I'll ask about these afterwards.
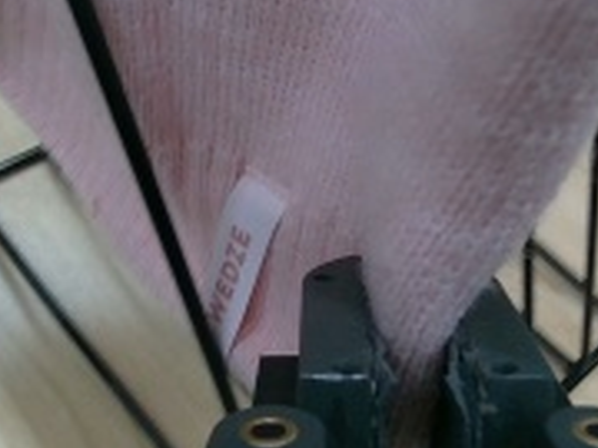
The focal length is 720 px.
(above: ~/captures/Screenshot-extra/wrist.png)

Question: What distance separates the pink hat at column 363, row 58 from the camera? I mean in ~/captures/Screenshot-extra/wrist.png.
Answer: Maybe 9.8 centimeters.

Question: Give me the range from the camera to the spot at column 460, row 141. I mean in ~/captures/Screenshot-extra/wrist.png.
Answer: Close to 7.8 centimeters.

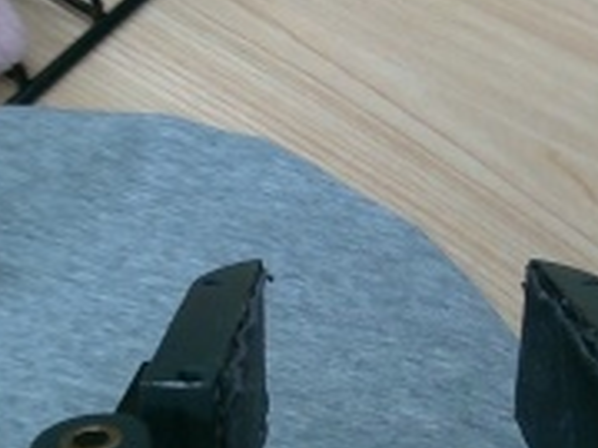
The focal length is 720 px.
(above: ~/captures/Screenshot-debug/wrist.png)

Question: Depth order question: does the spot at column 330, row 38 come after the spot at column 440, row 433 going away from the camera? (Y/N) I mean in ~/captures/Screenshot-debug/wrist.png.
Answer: Y

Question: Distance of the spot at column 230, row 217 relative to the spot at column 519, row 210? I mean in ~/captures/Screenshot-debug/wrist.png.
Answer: The distance is about 7.7 centimeters.

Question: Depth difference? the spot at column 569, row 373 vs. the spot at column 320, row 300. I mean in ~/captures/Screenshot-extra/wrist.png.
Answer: That's about 14.8 centimeters.

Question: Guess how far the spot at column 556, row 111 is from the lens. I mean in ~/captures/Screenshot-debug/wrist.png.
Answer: Estimated at 20.8 centimeters.

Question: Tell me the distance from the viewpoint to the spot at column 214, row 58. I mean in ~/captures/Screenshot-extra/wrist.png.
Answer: 12.8 centimeters, roughly.

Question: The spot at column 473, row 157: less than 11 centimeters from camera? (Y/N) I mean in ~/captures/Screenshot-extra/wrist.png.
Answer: Y

